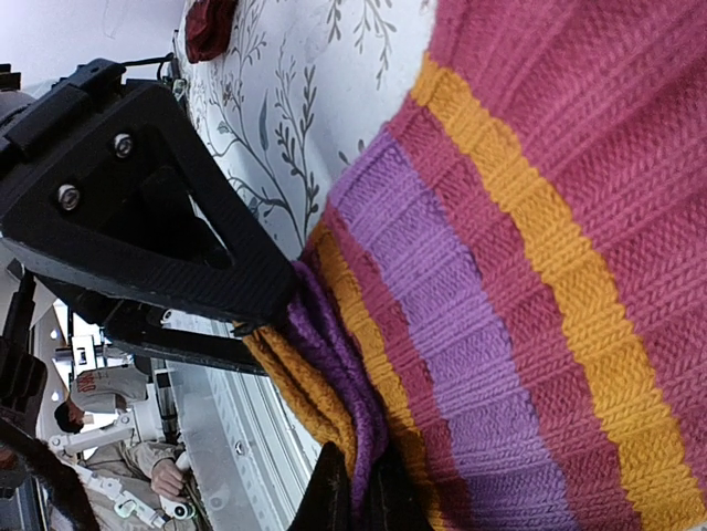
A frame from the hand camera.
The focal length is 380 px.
Q1. Estimate the camera's range to the surface at x=455, y=481. Measure in inches.
A1. 2.5 inches

Q2. Quick one: the surface at x=180, y=83 nearer the lens than the surface at x=294, y=273?
A2. no

Q3. How far is the surface at x=60, y=113 from me, looking through this camera, in inches?
A3. 3.0 inches

